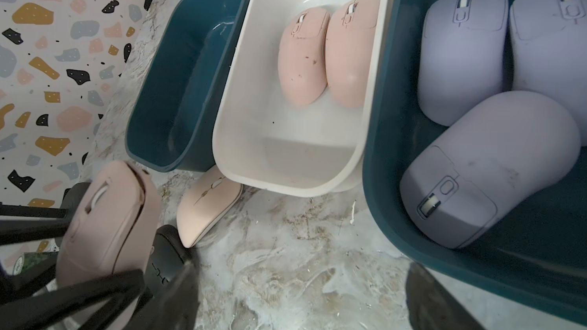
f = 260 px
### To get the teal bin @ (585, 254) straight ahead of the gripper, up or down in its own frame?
down

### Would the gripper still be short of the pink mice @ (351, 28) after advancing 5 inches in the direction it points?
yes

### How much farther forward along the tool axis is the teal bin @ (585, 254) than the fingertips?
4.6 centimetres

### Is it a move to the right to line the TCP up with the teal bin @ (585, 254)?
yes

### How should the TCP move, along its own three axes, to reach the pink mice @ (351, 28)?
right by 4.4 centimetres, then up by 5.5 centimetres, then forward by 19.9 centimetres

